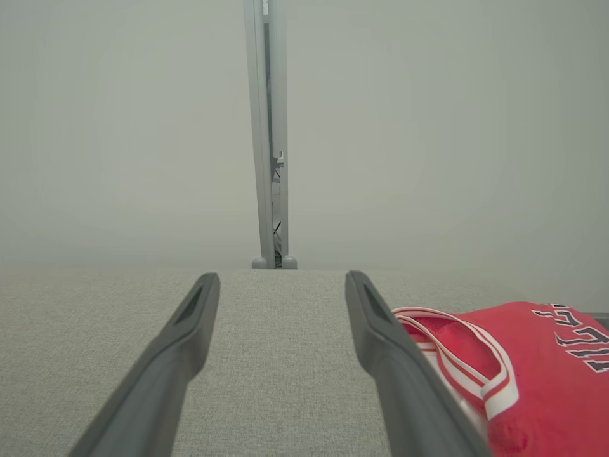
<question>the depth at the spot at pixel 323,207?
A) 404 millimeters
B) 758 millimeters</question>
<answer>B)</answer>
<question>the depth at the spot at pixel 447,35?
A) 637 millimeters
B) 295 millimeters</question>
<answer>A)</answer>
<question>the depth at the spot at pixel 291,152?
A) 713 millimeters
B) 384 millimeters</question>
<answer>A)</answer>
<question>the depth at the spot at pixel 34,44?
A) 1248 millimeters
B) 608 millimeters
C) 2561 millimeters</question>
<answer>B)</answer>
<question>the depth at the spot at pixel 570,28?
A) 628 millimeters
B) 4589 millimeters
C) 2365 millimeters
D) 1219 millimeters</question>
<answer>A)</answer>
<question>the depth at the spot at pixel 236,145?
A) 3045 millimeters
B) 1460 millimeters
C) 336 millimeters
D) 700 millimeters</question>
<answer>D)</answer>
